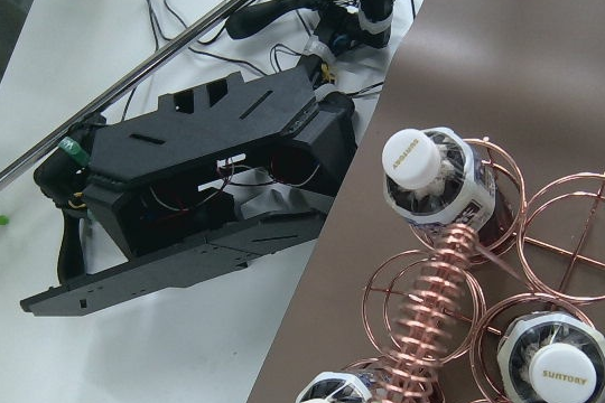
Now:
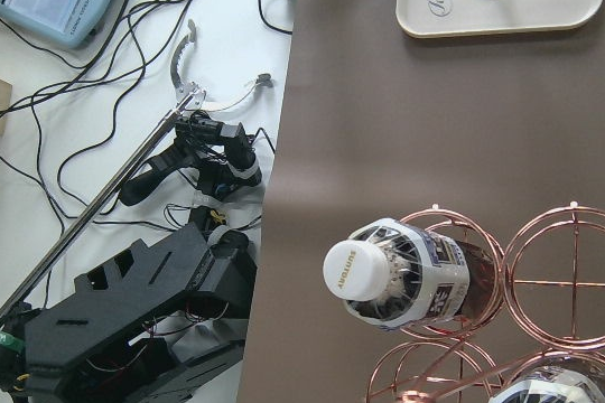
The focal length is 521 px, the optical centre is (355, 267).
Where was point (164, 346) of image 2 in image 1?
[230, 204]
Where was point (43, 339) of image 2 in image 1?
[111, 149]
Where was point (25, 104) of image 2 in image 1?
out of view
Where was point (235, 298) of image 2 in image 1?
[330, 163]
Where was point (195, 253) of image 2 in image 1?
[299, 98]
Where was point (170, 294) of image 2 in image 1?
[262, 134]
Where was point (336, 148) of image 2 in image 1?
[503, 10]
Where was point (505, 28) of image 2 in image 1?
out of view
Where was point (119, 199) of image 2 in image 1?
[225, 28]
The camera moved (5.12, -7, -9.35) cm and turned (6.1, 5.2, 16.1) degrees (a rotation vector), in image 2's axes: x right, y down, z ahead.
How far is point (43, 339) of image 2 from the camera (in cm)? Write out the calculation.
In image 1: (111, 149)
Lens distortion: small
Corrected for the turn = (111, 149) rotated by (-6.1, -5.2, -16.1) degrees = (38, 282)
Parallax in y = 282 - 339 = -57 px
Pixels from centre = 282 - 267 = 15 px
Depth = (focal length × move down - pixels from centre × move ahead) / parallax = (521 × (-7) - 15 × (-9.35)) / (-57) = (-3647 - (-140.25)) / (-57) = -3506.75 / (-57) = 61.5 cm
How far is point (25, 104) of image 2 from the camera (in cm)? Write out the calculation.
In image 1: out of view, so can't triangulate
Depth ≈ 88.6 cm
